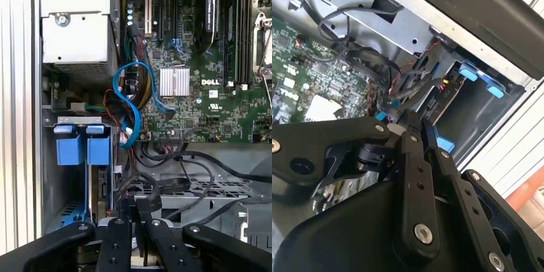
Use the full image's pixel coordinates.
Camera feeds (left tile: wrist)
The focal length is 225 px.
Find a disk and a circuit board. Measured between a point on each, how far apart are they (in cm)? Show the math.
Disk: pixel (98, 151), depth ≈ 22.1 cm
Circuit board: pixel (205, 85), depth ≈ 33.9 cm
Gap in the image plane ≈ 18.0 cm
Depth gap = 33.9 - 22.1 = 11.8 cm
Total distance = √(gap in the image plane² + depth gap²) = √(18.0² + 11.8²) = 21.5 cm
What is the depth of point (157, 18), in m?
0.336
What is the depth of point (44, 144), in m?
0.233
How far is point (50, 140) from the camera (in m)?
0.249
